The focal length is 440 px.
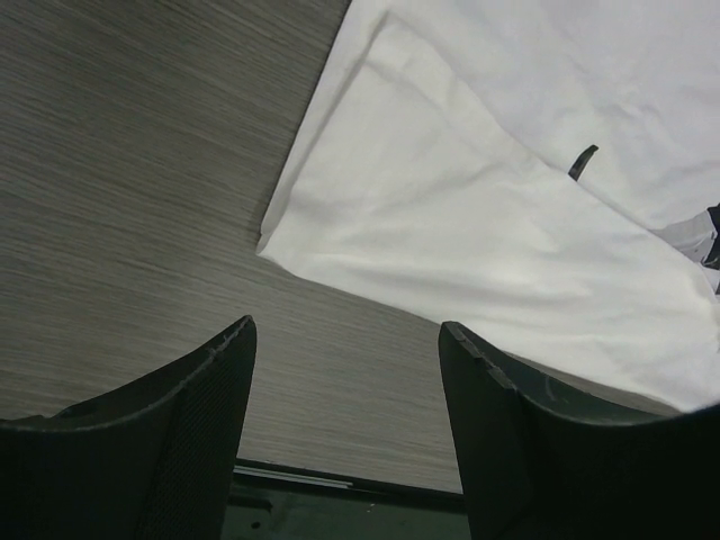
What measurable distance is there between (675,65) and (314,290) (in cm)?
32.1

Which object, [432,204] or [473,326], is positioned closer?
[432,204]

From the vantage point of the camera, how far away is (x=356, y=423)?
340 millimetres

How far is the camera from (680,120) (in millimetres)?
348

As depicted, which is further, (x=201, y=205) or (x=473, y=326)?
(x=473, y=326)

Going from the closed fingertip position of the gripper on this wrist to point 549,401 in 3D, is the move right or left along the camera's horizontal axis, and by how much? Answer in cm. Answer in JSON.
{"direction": "right", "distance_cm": 3.7}

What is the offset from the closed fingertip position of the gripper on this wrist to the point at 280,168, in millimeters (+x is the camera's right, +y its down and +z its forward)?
(-46, -82, 119)

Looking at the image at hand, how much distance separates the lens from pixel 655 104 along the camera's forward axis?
33.7 centimetres

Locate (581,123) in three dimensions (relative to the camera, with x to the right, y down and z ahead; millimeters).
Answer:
(162, -110, 322)

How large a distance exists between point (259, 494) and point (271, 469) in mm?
22

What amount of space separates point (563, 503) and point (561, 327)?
1.109 ft

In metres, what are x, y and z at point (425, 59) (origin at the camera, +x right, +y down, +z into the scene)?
(0.041, -0.134, 0.275)

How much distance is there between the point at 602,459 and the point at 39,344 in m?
0.298

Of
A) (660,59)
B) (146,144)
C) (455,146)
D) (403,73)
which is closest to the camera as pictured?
(146,144)

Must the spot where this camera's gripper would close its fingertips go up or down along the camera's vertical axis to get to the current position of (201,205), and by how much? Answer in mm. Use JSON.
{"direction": "up", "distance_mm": 58}

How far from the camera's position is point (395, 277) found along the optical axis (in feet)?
1.026

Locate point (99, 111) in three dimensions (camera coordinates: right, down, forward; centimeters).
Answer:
(-13.9, -8.5, 23.2)

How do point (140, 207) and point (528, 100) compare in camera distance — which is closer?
point (140, 207)

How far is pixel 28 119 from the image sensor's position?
0.224 m

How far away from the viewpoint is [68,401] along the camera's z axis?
0.270 metres

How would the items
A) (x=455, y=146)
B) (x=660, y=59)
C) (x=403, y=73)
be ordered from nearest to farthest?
(x=403, y=73), (x=455, y=146), (x=660, y=59)

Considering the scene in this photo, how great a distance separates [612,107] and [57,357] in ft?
1.354

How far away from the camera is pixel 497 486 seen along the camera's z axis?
0.304ft

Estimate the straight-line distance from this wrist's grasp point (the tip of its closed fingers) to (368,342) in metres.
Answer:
0.176

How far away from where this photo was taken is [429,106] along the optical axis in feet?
0.934

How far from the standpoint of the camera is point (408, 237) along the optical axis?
30.7cm

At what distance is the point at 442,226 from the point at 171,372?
9.58 inches
